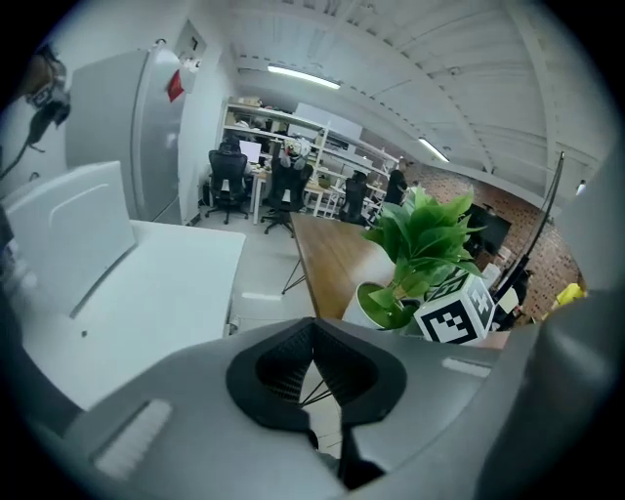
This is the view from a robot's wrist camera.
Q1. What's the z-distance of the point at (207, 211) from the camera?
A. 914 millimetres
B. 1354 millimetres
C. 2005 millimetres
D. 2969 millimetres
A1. C

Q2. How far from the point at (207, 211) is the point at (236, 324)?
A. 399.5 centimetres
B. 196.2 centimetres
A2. B

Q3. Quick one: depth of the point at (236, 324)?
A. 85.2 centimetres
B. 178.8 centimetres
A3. A

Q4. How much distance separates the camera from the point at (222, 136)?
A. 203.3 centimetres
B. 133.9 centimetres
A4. A

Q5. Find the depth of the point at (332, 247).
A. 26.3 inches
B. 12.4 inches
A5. A

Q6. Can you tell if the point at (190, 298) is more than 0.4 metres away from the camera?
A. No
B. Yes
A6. A

